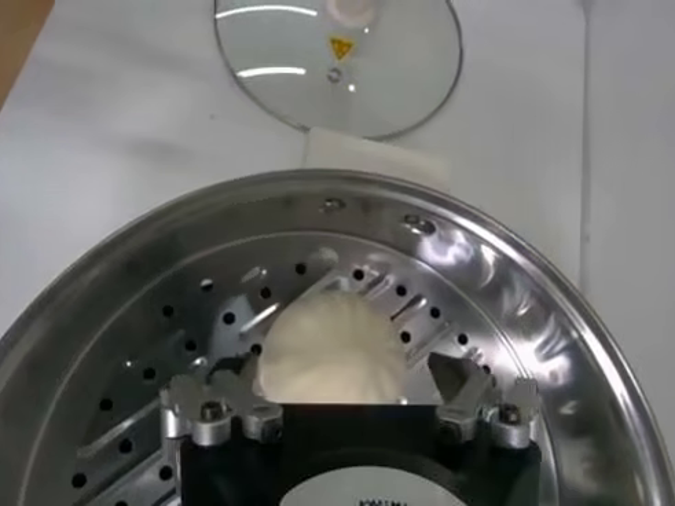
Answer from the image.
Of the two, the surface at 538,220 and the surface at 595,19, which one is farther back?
surface at 595,19
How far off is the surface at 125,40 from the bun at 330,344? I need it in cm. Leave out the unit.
42.8
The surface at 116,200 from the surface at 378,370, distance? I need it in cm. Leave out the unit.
31.5
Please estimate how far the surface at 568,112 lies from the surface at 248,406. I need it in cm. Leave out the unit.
57.1
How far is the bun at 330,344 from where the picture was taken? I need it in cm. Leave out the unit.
21.1
